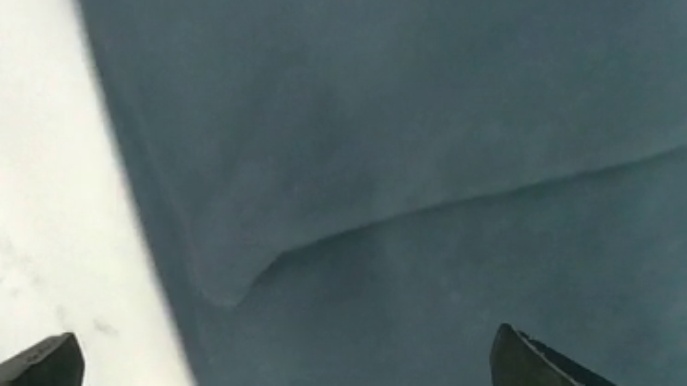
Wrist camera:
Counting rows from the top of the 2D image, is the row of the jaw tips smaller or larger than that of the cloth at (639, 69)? The row number is larger for the jaw tips.
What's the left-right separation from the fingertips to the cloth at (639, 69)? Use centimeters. That's 9.9 centimeters to the right.
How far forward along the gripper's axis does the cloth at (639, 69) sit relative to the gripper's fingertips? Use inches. 3.5 inches from the fingertips.
